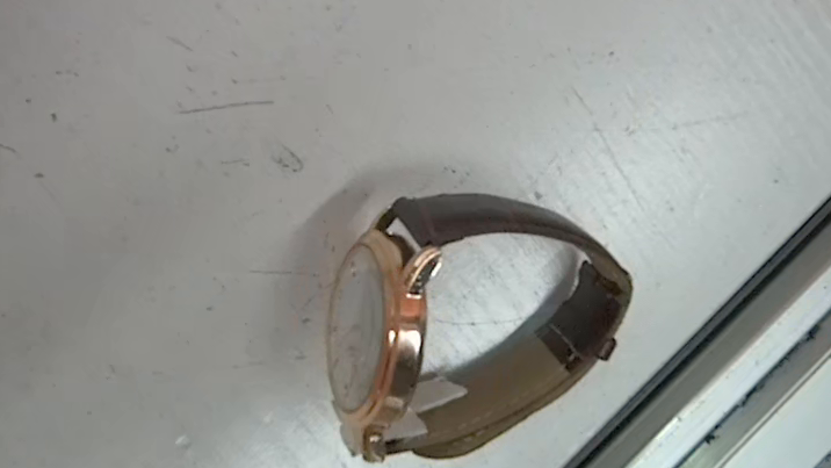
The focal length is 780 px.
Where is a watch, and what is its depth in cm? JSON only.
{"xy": [433, 425], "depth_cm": 17.7}
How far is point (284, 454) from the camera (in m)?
0.19
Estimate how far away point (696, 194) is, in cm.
20.0
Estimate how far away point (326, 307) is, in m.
0.19
